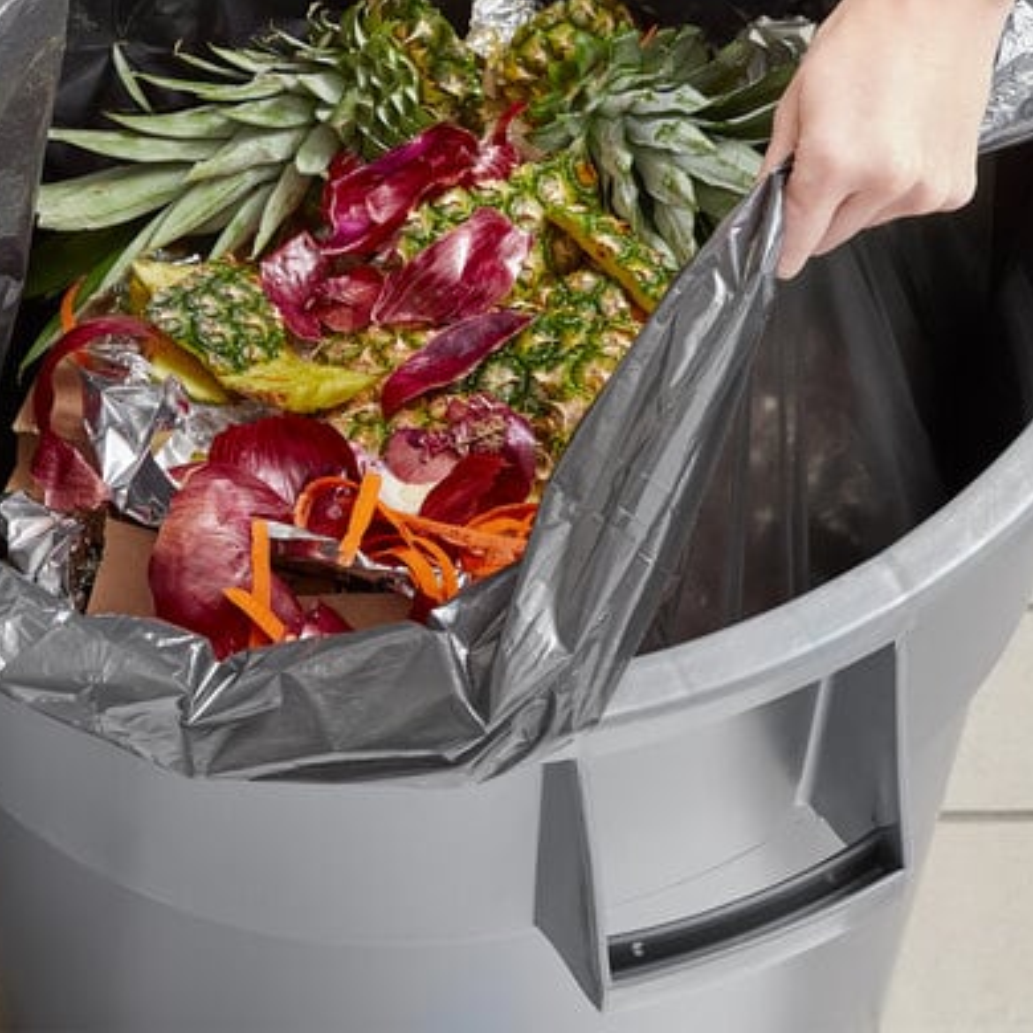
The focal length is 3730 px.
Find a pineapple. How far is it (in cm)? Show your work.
Position in the image: (266, 128)
Endpoints: (43, 223), (456, 38)
Size in pixels = sqrt((456 - 43)^2 + (223 - 38)^2) = 453 px
Physical size: about 21.4 cm
Distance = focal length * physical size / size in pixels = 3730 * 21.4 / 453 = 176.2 cm
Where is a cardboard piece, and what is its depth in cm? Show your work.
Position in the image: (136, 597)
Endpoints: (99, 568), (406, 613)
Size in pixels = sqrt((406 - 99)^2 + (613 - 568)^2) = 310 px
Physical size: about 13.1 cm
Distance = focal length * physical size / size in pixels = 3730 * 13.1 / 310 = 157.6 cm
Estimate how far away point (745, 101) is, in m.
1.748
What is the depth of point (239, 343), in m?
1.655
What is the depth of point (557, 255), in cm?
169.6
